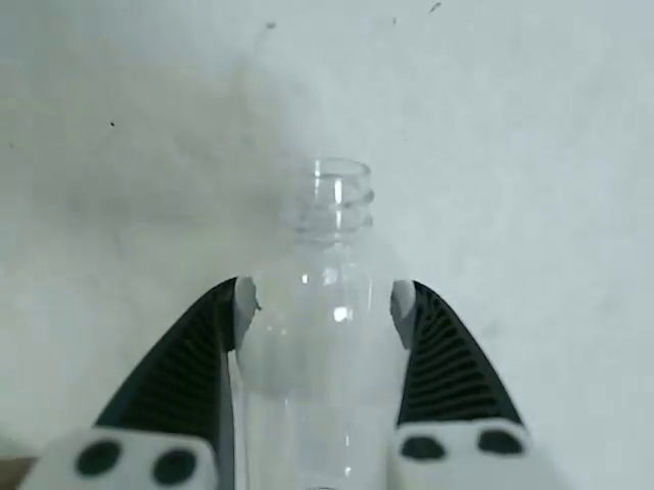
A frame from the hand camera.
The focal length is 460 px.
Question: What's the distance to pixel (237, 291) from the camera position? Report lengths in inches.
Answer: around 5.1 inches

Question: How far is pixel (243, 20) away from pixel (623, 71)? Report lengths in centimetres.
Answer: around 10.6 centimetres

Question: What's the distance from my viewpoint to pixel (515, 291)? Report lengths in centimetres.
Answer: around 15.4 centimetres

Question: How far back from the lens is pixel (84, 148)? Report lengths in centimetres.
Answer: around 13.6 centimetres

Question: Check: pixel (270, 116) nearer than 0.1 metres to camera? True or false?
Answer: false

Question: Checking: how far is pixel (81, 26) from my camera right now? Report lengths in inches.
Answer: around 4.9 inches

